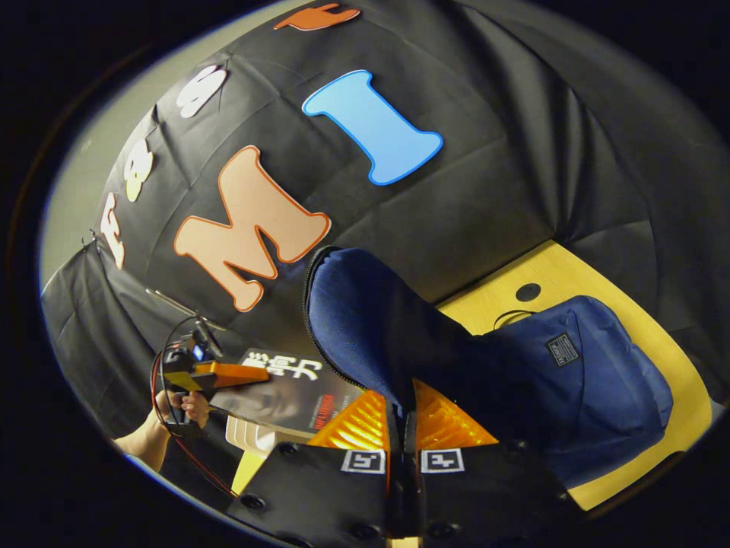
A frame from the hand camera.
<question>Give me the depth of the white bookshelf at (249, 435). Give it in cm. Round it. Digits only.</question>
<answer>42</answer>
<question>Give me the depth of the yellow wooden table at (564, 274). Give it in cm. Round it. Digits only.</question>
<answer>36</answer>
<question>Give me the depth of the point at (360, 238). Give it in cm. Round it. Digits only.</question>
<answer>49</answer>
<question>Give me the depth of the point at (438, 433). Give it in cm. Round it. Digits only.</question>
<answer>8</answer>
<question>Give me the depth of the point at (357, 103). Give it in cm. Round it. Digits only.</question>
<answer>37</answer>
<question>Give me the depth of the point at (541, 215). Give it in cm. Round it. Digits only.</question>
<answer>42</answer>
